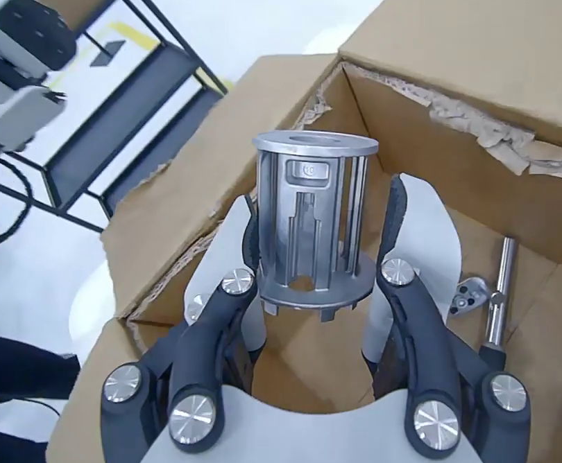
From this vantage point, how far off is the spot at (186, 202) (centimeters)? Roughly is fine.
25 cm

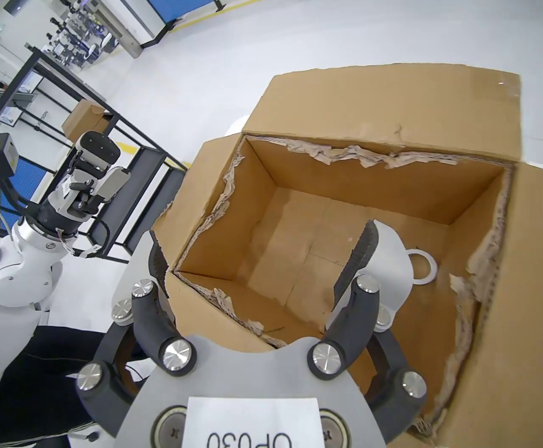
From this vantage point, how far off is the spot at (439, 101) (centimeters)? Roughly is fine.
19 cm

